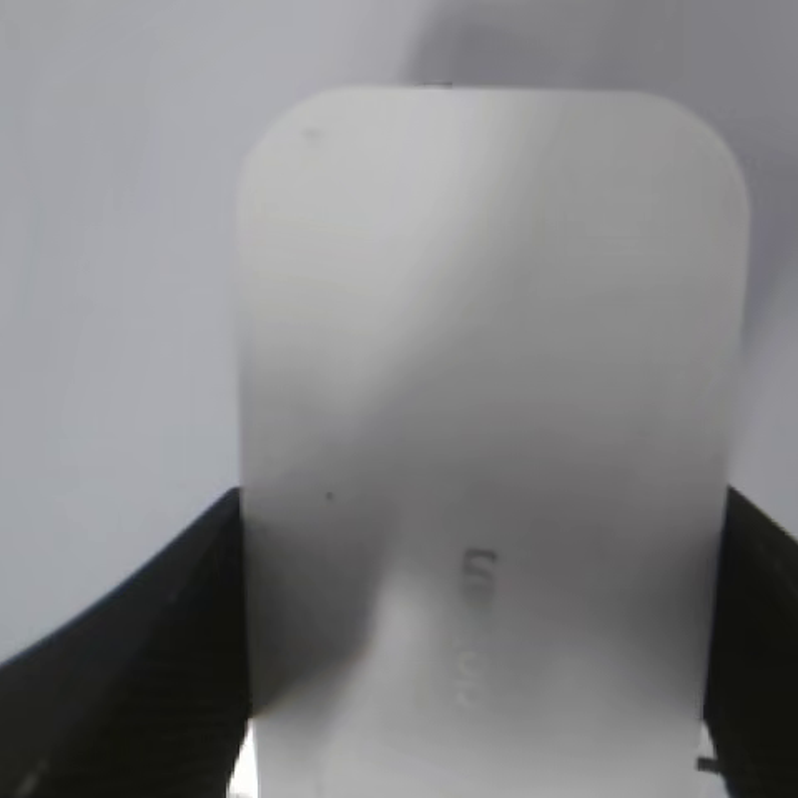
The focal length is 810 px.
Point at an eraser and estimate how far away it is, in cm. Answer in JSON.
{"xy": [489, 416], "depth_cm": 10.0}
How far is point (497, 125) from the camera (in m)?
0.097
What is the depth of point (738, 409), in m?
0.180
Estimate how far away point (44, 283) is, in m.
0.187
